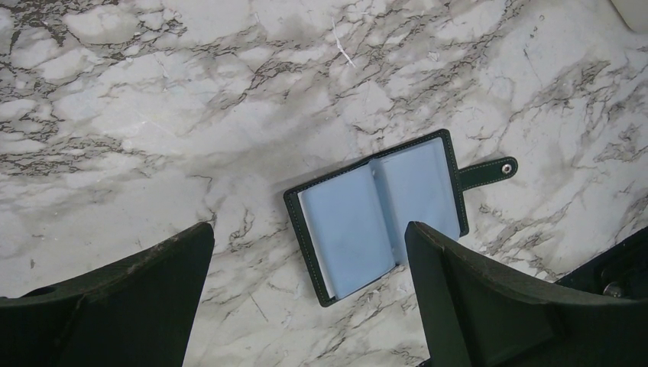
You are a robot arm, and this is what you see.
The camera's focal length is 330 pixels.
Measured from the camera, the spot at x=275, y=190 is 0.258m away.
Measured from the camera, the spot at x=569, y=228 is 0.360m away.
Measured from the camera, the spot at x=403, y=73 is 0.273m away.
